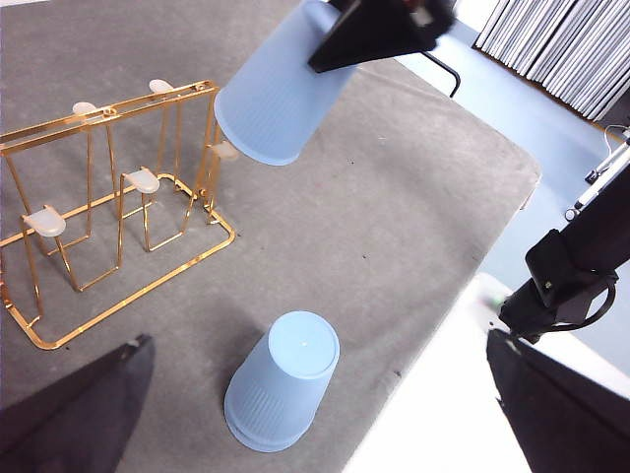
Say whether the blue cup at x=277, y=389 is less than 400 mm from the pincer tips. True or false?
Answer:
True
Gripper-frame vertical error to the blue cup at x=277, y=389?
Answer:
Down: 157 mm
